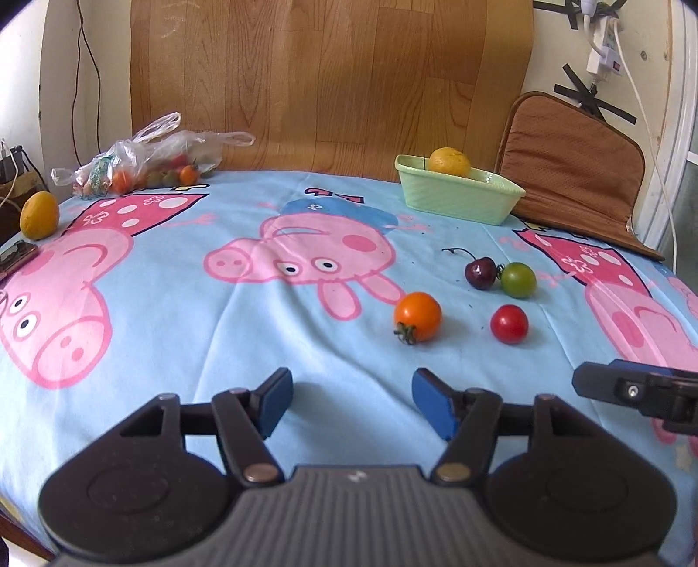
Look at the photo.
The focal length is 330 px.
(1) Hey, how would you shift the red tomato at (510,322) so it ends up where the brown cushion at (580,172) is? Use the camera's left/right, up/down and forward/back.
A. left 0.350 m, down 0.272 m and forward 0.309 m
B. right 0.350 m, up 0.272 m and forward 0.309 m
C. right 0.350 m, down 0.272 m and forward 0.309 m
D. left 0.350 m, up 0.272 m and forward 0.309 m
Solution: B.
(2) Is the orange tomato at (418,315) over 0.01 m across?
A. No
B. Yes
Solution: B.
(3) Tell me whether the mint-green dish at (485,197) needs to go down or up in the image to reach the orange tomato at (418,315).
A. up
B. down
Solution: B.
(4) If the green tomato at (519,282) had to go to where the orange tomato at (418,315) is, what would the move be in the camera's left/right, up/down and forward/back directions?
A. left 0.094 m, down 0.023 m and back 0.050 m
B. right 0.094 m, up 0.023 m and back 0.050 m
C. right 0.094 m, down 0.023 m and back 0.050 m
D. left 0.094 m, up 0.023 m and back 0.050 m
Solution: A.
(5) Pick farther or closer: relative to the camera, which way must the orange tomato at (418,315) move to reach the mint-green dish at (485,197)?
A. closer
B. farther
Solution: B.
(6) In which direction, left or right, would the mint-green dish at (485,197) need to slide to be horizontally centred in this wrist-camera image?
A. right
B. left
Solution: B.
